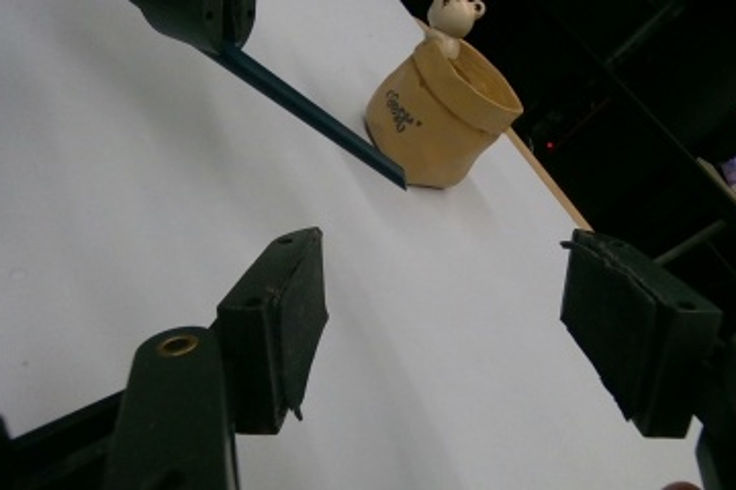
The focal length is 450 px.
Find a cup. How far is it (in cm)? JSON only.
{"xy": [438, 117], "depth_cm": 26.5}
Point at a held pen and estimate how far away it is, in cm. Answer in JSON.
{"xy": [311, 109], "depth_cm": 13.6}
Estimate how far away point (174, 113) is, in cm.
21.1
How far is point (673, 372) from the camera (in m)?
0.069
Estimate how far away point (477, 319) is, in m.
0.251
